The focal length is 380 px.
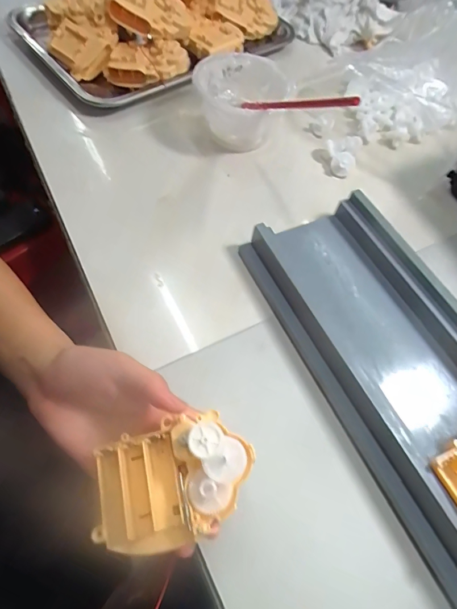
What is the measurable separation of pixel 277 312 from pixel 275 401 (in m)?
0.081

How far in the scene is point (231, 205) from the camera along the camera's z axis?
0.418 meters

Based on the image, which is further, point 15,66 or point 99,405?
point 15,66

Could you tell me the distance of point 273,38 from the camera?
1.849 feet

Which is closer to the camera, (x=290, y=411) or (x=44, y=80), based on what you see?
(x=290, y=411)

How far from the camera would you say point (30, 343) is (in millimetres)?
288

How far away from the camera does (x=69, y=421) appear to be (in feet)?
0.849

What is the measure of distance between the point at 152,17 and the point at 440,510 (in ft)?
1.938

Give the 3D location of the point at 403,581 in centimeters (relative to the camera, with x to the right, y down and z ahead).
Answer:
(12.1, 19.1, 25.8)

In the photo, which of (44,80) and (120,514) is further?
(44,80)

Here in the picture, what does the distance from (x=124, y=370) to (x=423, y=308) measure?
0.264 m

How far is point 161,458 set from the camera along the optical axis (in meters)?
0.251

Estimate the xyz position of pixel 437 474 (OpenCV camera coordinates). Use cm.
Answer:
(14.1, 11.5, 25.4)

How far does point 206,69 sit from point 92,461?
43.0cm

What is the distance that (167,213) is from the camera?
406 millimetres

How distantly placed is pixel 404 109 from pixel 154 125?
12.23 inches

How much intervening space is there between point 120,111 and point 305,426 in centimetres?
41.8

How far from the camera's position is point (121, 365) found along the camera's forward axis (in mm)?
248

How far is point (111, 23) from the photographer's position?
18.50 inches

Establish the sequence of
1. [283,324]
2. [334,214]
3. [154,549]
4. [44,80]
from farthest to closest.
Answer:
[44,80] → [334,214] → [283,324] → [154,549]

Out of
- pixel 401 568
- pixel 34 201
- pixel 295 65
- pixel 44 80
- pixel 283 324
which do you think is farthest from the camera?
pixel 34 201

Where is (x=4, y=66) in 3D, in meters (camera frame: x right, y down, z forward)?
(-0.295, -0.312, 0.493)

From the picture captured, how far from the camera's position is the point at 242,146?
1.493ft
